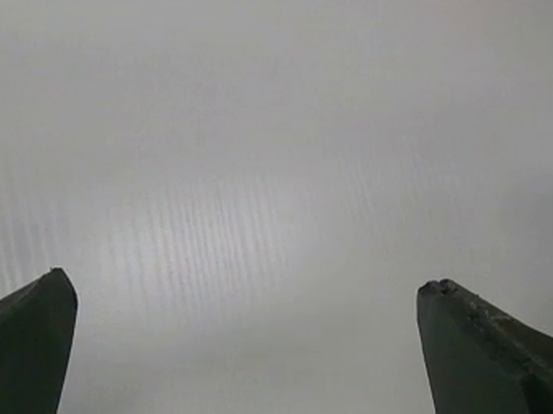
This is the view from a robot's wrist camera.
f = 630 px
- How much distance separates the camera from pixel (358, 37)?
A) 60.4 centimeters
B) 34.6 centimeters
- B
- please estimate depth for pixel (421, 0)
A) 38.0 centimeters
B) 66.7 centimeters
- A
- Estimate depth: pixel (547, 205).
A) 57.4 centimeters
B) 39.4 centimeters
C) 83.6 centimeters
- B
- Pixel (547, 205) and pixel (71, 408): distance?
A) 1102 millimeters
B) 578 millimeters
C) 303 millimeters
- C
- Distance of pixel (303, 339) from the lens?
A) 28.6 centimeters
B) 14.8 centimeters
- A
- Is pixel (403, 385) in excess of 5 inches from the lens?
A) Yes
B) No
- A
